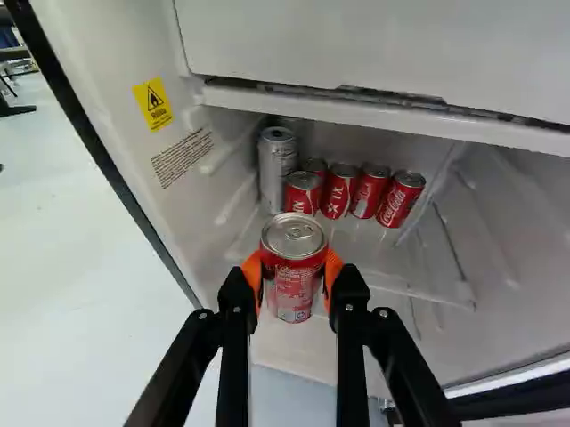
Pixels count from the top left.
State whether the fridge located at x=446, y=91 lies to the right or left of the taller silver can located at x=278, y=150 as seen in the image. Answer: right
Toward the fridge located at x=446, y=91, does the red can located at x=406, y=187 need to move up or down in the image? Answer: up
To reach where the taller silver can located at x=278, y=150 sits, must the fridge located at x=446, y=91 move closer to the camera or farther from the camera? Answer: farther
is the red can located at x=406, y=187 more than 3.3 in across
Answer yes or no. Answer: No.
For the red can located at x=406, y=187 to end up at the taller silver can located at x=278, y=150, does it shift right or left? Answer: left
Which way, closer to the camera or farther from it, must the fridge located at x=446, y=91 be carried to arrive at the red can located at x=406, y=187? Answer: farther
